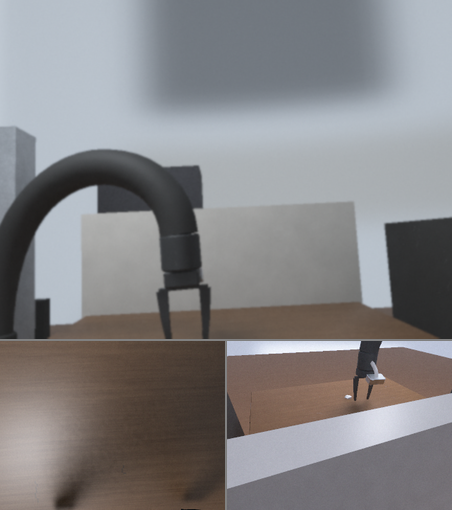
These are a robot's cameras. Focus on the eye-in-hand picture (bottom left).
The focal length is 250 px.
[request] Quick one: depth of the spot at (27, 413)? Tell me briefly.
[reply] The range from the camera to the spot at (27, 413) is 11.3 centimeters.
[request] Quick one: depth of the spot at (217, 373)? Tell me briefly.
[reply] The range from the camera to the spot at (217, 373) is 10.9 centimeters.
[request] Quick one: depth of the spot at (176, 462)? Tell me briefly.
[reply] The range from the camera to the spot at (176, 462) is 11.9 centimeters.
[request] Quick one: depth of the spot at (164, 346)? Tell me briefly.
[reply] The range from the camera to the spot at (164, 346) is 10.6 centimeters.
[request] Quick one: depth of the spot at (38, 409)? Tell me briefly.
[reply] The range from the camera to the spot at (38, 409) is 11.2 centimeters.
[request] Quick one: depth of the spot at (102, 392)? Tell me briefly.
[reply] The range from the camera to the spot at (102, 392) is 11.1 centimeters.
